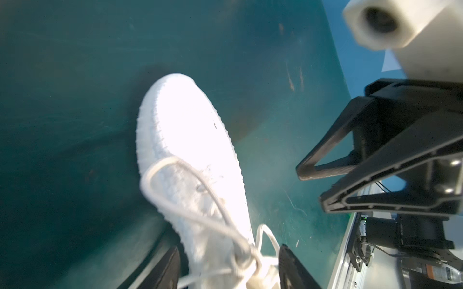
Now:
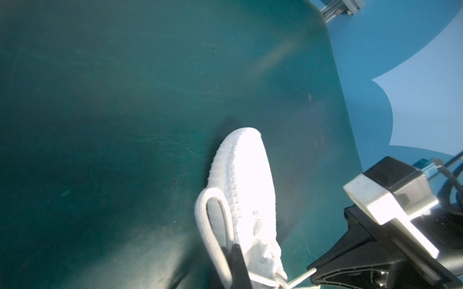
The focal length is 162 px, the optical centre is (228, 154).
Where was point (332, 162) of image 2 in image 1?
[316, 104]
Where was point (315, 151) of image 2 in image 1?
[293, 95]
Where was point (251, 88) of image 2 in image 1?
[191, 25]
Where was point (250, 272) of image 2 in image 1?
[199, 259]
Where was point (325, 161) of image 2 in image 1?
[307, 105]
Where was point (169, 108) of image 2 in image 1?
[52, 71]
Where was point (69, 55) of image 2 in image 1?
out of view
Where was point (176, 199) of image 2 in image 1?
[97, 192]
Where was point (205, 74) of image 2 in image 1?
[107, 11]
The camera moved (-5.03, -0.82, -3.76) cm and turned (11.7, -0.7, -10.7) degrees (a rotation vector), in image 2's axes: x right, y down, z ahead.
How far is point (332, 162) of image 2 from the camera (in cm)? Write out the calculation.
Same point in image 1: (316, 104)
Lens distortion: small
Corrected for the turn = (316, 104) rotated by (-11.7, 0.7, 10.7) degrees = (320, 155)
Parallax in x = 320 - 332 = -12 px
Pixels from centre = 320 - 228 = 92 px
Depth = (focal length × move right - pixels from centre × move ahead) / parallax = (162 × (-5.03) - 92 × (-3.76)) / (-12) = (-814.86 - (-345.92)) / (-12) = -468.94 / (-12) = 39.1 cm
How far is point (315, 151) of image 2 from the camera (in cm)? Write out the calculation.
Same point in image 1: (293, 95)
Lens distortion: small
Corrected for the turn = (293, 95) rotated by (-11.7, 0.7, 10.7) degrees = (299, 142)
Parallax in x = 299 - 315 = -16 px
Pixels from centre = 299 - 228 = 71 px
Depth = (focal length × move right - pixels from centre × move ahead) / parallax = (162 × (-5.03) - 71 × (-3.76)) / (-16) = (-814.86 - (-266.96)) / (-16) = -547.9 / (-16) = 34.2 cm
